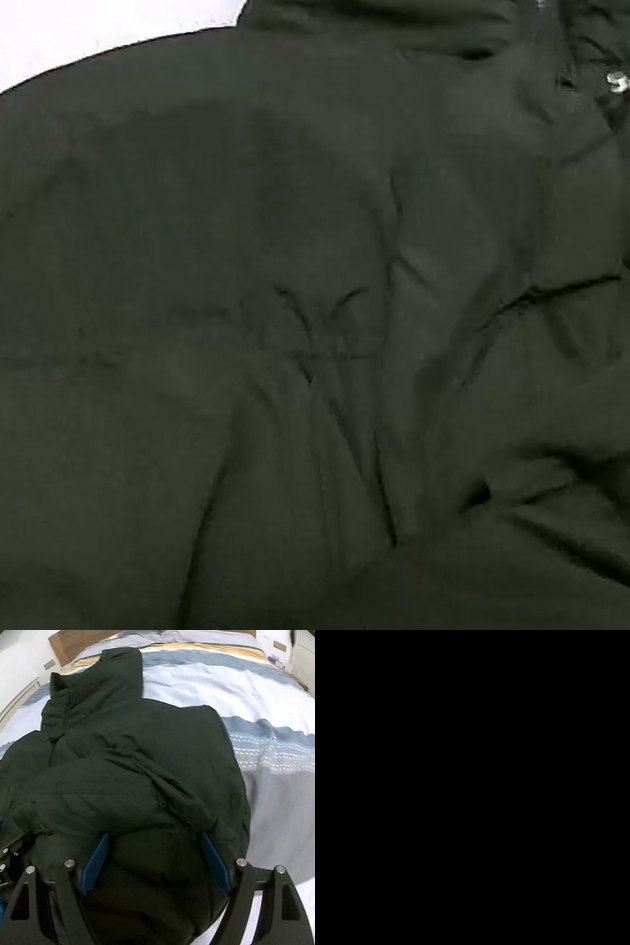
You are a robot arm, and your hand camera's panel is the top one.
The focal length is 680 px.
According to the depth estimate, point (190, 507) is 12.2 cm from the camera.
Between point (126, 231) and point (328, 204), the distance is 5.5 cm.
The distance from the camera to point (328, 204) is 16.3 cm.
